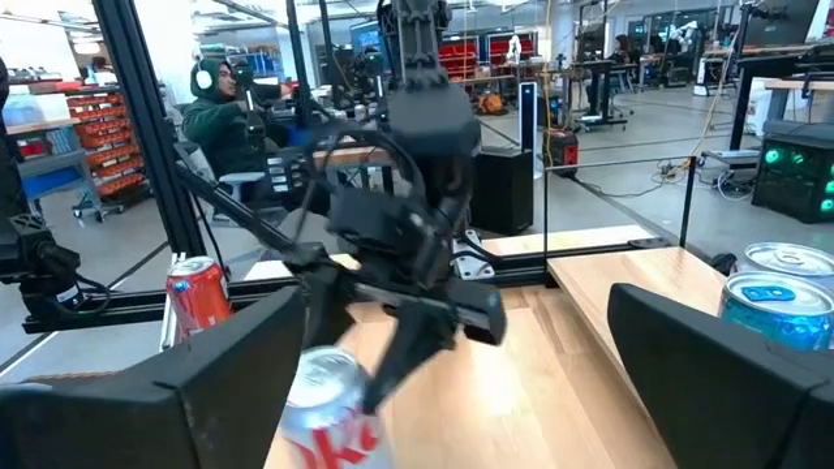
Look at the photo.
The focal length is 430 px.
Operator: In this camera frame, is the plank at (519, 404) above or below where the gripper is pointing, i.e. should it move up or down?
Robot: Nudge it down.
Operator: Is the gripper going to be short of the plank at (519, 404) even after moving 14 centimetres in the direction it points? Answer yes or no.
Robot: Yes.
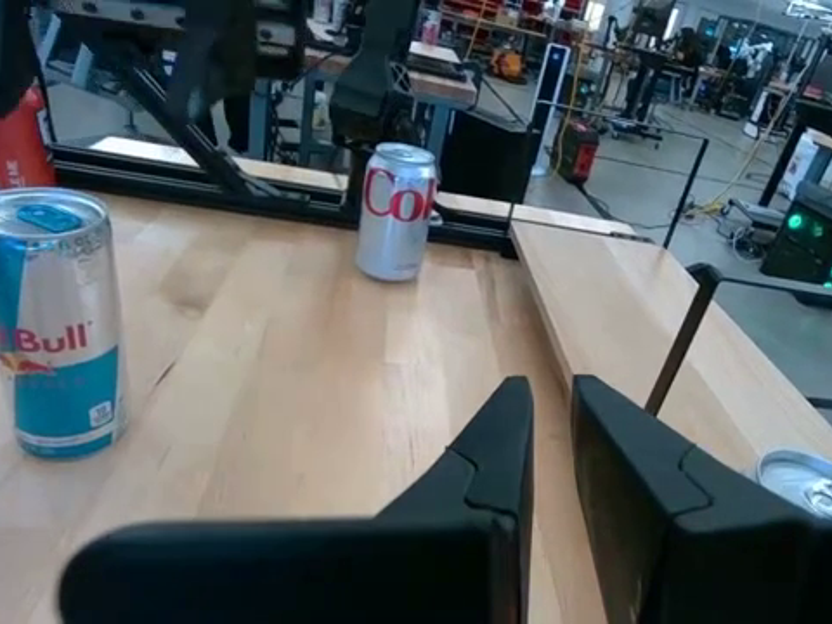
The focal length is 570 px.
Operator: In this camera frame, is the silver can at (808, 479) above or below where the gripper is pointing, i.e. should it move up or down?
Robot: Nudge it down.
Operator: Is the gripper going to be short of the silver can at (808, 479) even after moving 18 centimetres in the direction it points? Answer yes or no.
Robot: No.
